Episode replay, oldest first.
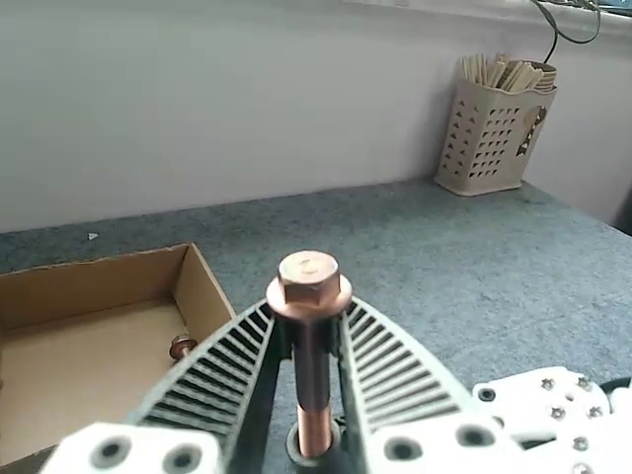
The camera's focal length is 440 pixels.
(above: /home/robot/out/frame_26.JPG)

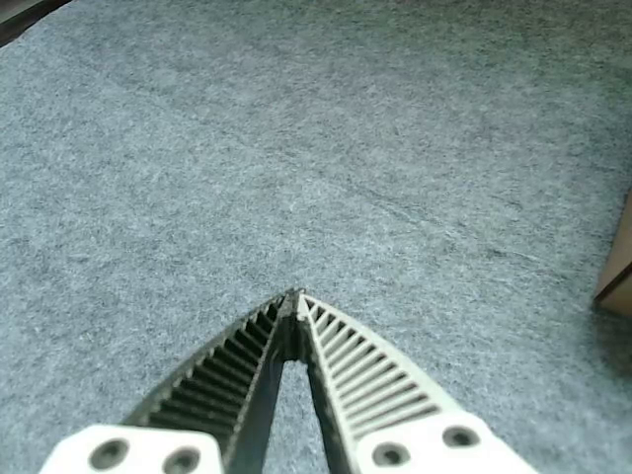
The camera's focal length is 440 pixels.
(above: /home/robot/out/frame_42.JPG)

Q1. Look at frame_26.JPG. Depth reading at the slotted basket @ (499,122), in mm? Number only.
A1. 612

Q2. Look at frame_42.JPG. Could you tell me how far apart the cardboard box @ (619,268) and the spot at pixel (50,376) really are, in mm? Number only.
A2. 261

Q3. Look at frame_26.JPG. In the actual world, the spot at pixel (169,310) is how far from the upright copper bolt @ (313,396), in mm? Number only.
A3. 278

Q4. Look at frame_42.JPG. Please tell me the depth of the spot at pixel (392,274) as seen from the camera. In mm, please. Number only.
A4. 226

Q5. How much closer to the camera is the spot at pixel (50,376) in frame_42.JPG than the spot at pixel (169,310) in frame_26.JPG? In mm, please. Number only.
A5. 166

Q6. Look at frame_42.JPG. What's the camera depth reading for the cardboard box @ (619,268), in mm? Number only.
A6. 191

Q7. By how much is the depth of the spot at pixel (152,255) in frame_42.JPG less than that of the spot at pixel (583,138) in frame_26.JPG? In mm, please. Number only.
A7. 600

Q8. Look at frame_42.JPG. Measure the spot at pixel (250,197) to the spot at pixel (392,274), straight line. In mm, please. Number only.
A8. 95

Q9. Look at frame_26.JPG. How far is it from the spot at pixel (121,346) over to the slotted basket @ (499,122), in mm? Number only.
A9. 538

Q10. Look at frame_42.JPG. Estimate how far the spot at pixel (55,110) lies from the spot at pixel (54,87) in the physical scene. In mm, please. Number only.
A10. 28

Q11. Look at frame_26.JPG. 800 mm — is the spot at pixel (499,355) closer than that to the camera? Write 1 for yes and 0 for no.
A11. 1

